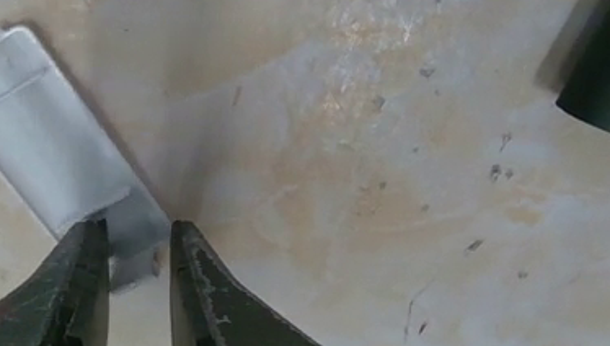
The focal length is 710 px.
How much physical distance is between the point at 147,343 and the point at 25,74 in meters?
0.071

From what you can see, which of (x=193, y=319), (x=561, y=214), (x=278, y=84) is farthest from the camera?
(x=561, y=214)

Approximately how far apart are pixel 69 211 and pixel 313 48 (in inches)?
2.40

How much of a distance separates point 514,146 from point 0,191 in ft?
0.344

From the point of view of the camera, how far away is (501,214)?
15.8 cm

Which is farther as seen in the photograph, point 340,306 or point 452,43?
point 340,306

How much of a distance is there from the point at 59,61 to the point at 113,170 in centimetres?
2.6

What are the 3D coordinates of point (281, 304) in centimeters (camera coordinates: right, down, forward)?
(-0.6, 2.9, 16.2)

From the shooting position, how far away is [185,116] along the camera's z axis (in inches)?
5.42

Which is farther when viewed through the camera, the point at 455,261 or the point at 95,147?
the point at 455,261

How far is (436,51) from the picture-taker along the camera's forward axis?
5.46 inches

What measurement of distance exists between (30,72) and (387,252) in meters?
0.084

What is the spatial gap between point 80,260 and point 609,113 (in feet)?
0.310

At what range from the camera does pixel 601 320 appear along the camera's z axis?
0.175 meters

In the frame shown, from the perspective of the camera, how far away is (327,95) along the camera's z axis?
0.140 meters

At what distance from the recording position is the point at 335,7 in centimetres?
13.2

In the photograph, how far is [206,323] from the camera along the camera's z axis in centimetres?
9.0

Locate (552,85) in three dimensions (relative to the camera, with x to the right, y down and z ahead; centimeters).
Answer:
(4.5, -1.7, 14.5)

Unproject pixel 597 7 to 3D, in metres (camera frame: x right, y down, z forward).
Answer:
(0.051, -0.030, 0.139)

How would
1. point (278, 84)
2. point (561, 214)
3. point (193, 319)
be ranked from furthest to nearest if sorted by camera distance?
1. point (561, 214)
2. point (278, 84)
3. point (193, 319)

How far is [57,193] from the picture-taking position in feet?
0.466

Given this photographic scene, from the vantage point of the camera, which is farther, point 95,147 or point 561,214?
point 561,214

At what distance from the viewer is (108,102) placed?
0.440 ft
